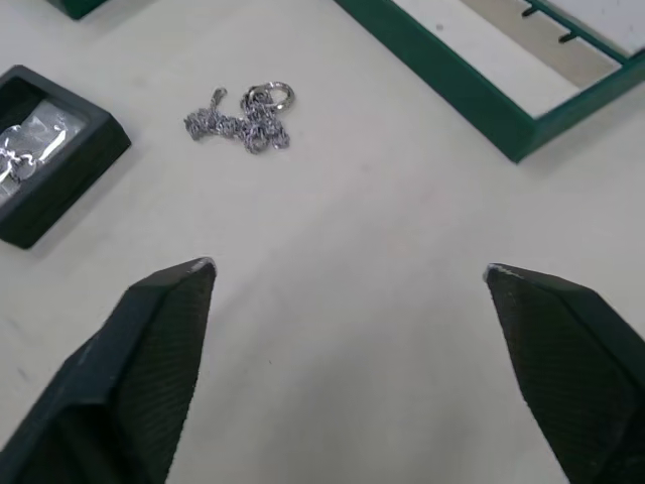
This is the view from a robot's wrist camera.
Prompt: Which sits further from the lens, pixel column 149, row 341 or pixel column 15, row 303? Return JSON.
Response: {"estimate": "pixel column 15, row 303"}

Prompt: Is pixel column 333, row 314 more than 0.067 m from where the picture was taken? Return JSON.
Response: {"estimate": true}

Prompt: what is distance of pixel column 591, row 99 to the camera
(Unit: m) Return JSON.
Response: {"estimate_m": 0.165}

